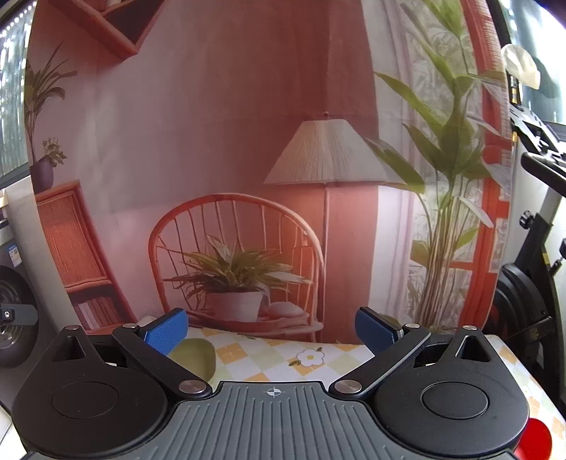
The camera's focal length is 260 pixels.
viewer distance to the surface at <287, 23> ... 37 centimeters
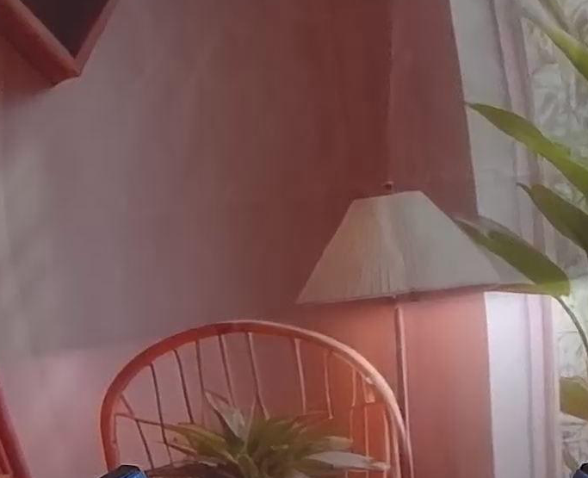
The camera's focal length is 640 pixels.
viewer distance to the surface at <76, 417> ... 83 centimeters
